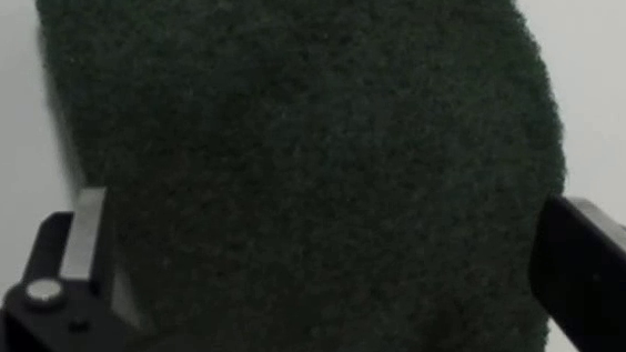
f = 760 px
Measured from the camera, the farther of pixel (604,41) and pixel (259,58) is pixel (604,41).
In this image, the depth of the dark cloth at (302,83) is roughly 0.176 m.
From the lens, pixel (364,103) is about 0.184 m away.
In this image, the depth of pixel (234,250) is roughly 0.173 m.
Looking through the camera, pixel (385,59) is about 0.188 m away.
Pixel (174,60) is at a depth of 0.162 m.
